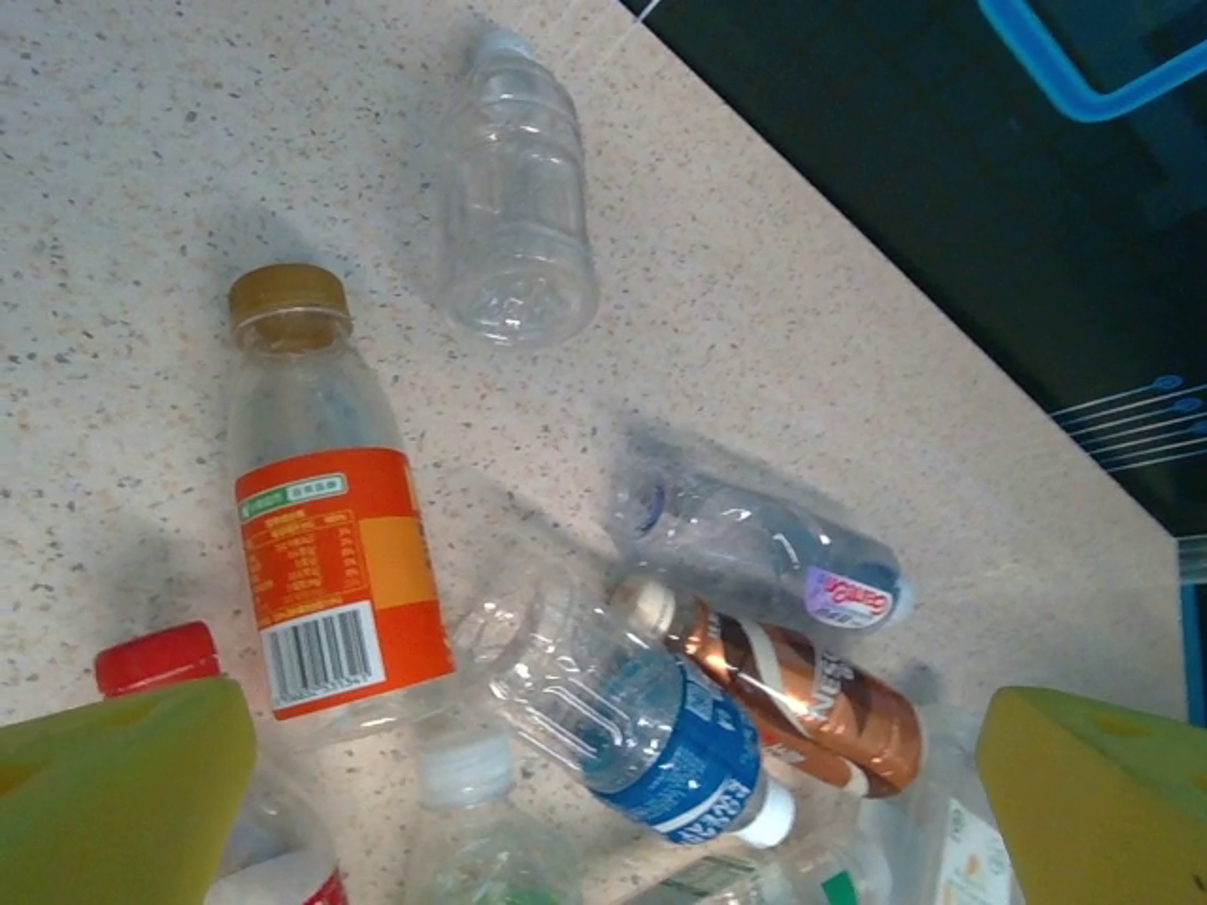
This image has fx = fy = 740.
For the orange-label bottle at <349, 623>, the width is 53 millimetres.
